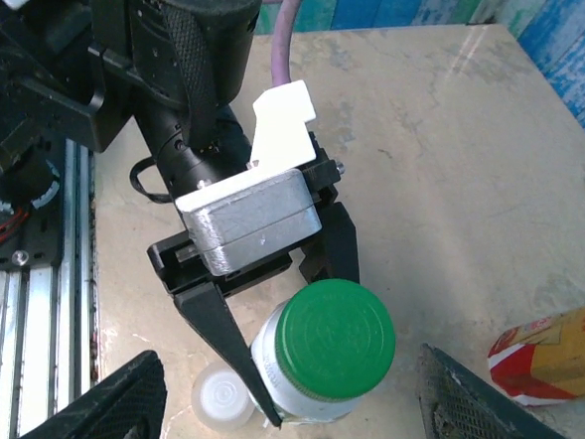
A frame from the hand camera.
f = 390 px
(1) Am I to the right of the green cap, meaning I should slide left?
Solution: No.
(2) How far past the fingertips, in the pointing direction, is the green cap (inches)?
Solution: 1.1 in.
